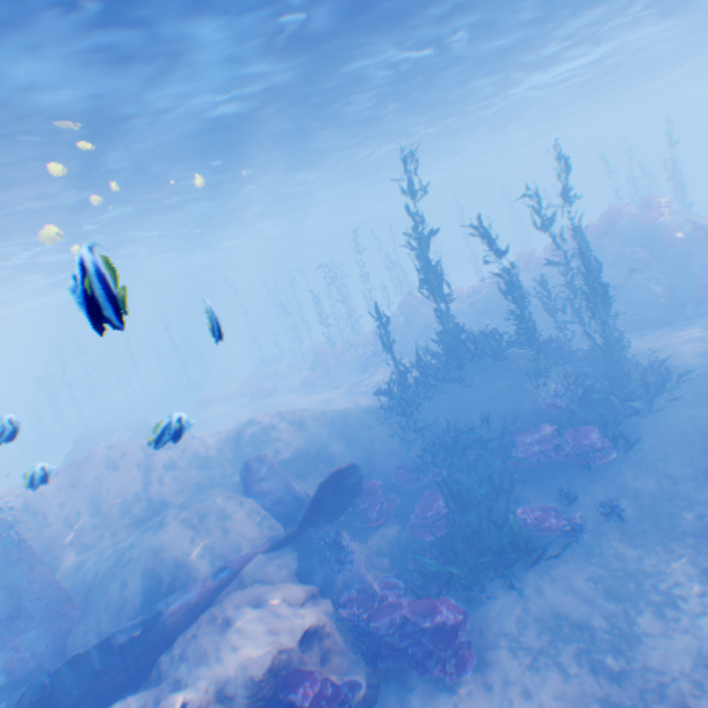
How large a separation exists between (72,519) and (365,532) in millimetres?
8527

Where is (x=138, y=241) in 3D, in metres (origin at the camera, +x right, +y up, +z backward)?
(-15.38, 8.22, -37.90)

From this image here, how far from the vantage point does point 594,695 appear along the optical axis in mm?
8813

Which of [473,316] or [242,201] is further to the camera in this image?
[242,201]

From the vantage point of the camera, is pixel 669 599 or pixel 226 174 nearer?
pixel 669 599

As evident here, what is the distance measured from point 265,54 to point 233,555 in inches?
525

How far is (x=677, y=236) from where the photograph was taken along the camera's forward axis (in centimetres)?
2154

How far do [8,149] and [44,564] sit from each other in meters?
11.7

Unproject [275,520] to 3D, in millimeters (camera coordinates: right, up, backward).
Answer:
(-1795, -3850, -12637)

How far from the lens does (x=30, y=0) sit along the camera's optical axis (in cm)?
956

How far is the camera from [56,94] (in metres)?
13.3

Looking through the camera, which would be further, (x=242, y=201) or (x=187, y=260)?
(x=187, y=260)

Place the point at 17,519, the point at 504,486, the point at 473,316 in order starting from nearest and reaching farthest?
the point at 504,486 → the point at 17,519 → the point at 473,316

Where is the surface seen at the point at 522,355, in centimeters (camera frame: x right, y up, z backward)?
(532, -1, -1621)

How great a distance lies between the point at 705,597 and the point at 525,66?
2476 cm

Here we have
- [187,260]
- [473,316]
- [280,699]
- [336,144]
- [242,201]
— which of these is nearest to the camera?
[280,699]

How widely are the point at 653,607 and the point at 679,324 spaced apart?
13362mm

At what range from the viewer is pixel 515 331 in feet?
52.8

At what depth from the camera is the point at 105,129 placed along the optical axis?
54.1 ft

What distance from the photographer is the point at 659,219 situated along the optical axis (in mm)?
22204

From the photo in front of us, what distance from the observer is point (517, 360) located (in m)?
15.8

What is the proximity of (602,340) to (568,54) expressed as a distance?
18947 mm

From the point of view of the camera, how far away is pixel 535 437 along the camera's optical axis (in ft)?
44.2
